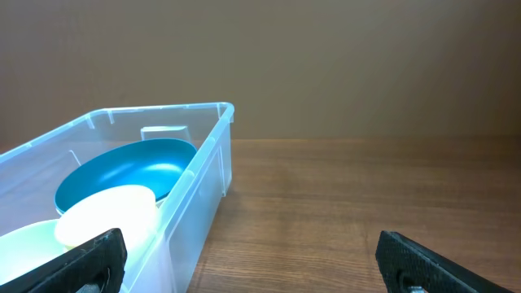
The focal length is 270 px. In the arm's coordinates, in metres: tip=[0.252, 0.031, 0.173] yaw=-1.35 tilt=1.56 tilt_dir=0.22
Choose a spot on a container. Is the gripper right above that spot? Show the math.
Container: at (203, 163)
Going straight down, the gripper lands: below the image
Gap right in the image: about -0.058 m
Gap up in the image: about 0.160 m
Image right, in the arm's axes = (cos(yaw), sin(yaw)) = (cos(-1.35), sin(-1.35)) = (0.219, -0.976)
Image up, in the arm's axes = (-sin(yaw), cos(yaw)) = (0.976, 0.219)
Move = gap right * image right + gap up * image up = -0.058 * (0.219, -0.976) + 0.160 * (0.976, 0.219) = (0.143, 0.092) m
New position = tip + move = (0.252, 0.031) + (0.143, 0.092) = (0.395, 0.123) m
Length of the move = sqrt(0.143^2 + 0.092^2) = 0.170 m
Lined up (within 0.02 m)? 0.170 >= 0.02, so no
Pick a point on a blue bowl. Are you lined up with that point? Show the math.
Blue bowl: at (122, 170)
Going straight down, the gripper lands: below the image
Gap right in the image: about -0.246 m
Gap up in the image: about 0.318 m
Image right, in the arm's axes = (cos(yaw), sin(yaw)) = (cos(-1.35), sin(-1.35)) = (0.219, -0.976)
Image up, in the arm's axes = (-sin(yaw), cos(yaw)) = (0.976, 0.219)
Move = gap right * image right + gap up * image up = -0.246 * (0.219, -0.976) + 0.318 * (0.976, 0.219) = (0.256, 0.310) m
New position = tip + move = (0.252, 0.031) + (0.256, 0.310) = (0.508, 0.341) m
Length of the move = sqrt(0.256^2 + 0.310^2) = 0.402 m
Lined up (within 0.02 m)? 0.402 >= 0.02, so no
